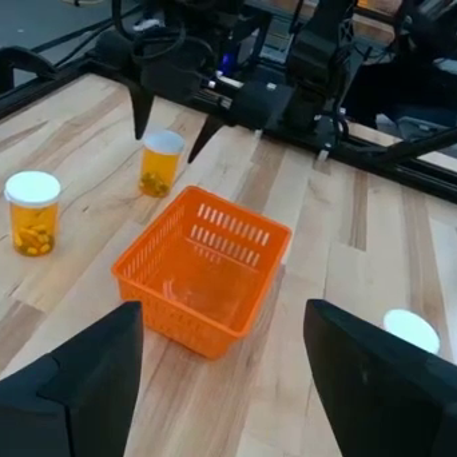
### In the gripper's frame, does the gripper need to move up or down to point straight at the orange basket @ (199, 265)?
Down.

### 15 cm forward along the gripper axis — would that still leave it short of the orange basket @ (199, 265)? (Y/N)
Y.

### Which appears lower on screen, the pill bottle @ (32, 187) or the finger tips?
The finger tips.

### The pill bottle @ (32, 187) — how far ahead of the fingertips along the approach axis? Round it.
26 cm.

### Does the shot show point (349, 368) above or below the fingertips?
Below.

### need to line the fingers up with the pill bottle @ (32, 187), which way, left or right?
Left.

